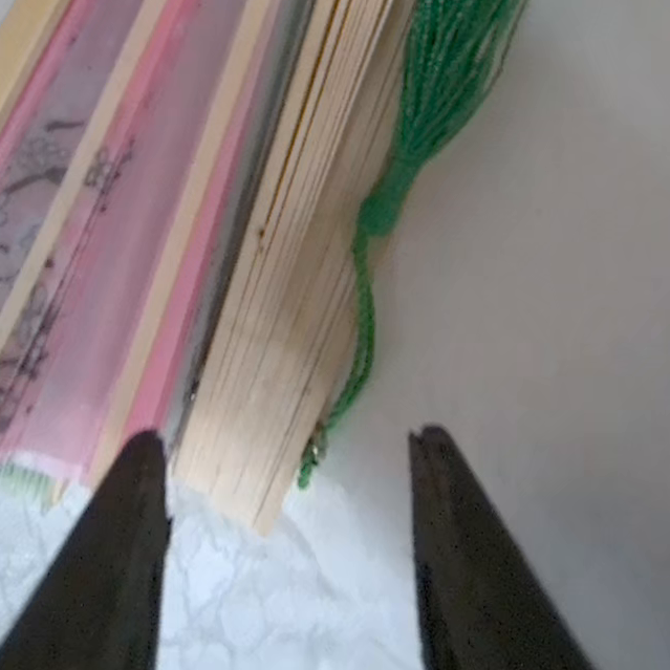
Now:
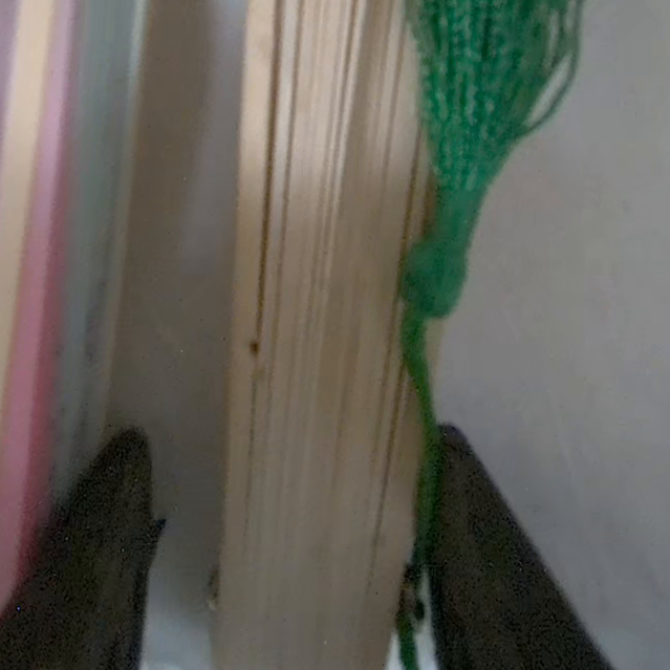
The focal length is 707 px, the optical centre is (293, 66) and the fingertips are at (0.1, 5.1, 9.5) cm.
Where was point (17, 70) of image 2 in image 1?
[239, 33]
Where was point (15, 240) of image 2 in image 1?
[219, 130]
